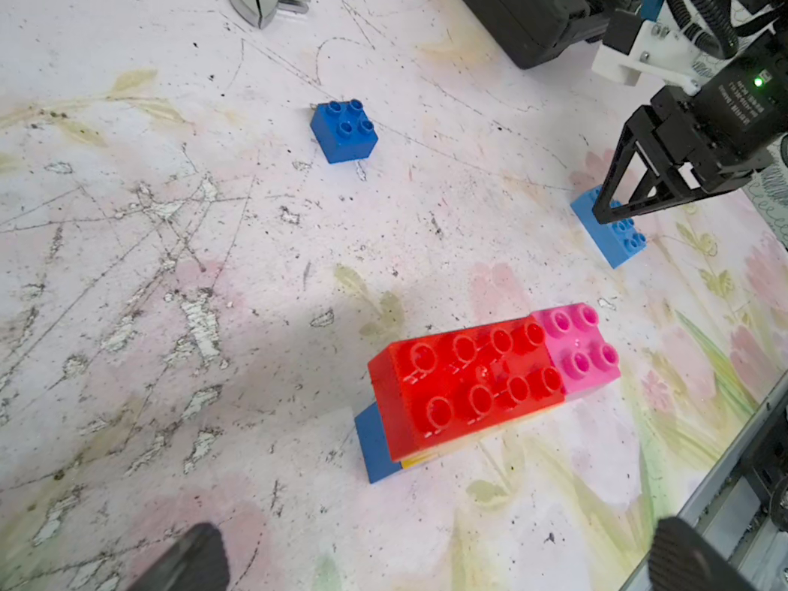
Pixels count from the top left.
If the red toy block at (461,381) were picked up and set down at the blue square lego brick at (341,124), it would have traveled across the image to the left.
Which way the pink brick at (586,359) moves to reach the red toy block at (461,381), left or right in the image: left.
the pink brick at (586,359) is the destination; in depth from the camera, the blue square lego brick at (341,124) goes closer
In this shot, the vertical image direction of the pink brick at (586,359) with respect to the blue square lego brick at (341,124) is down.
In image terms, the vertical direction the blue square lego brick at (341,124) must move to reach the red toy block at (461,381) is down.
Pushing the red toy block at (461,381) to the blue square lego brick at (341,124) moves it, in depth from the camera, farther
